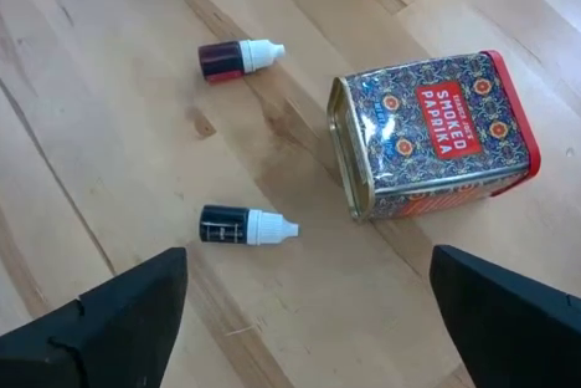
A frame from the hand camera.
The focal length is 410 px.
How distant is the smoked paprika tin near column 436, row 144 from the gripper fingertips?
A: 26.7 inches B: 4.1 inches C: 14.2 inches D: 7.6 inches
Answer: B
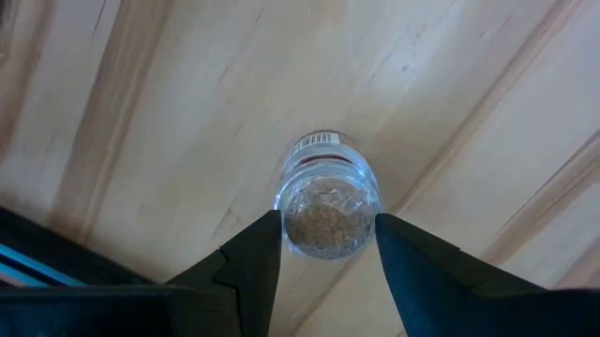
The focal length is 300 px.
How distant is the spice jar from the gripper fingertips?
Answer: 0.5 inches
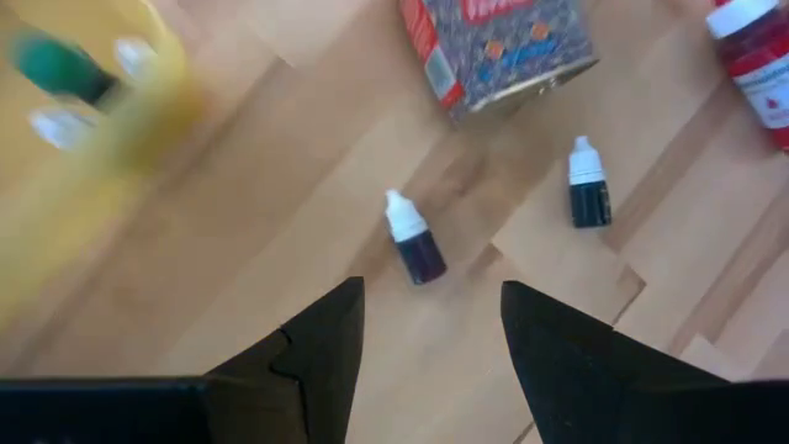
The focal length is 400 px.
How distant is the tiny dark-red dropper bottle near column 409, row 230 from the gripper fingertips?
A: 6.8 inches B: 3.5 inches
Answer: B
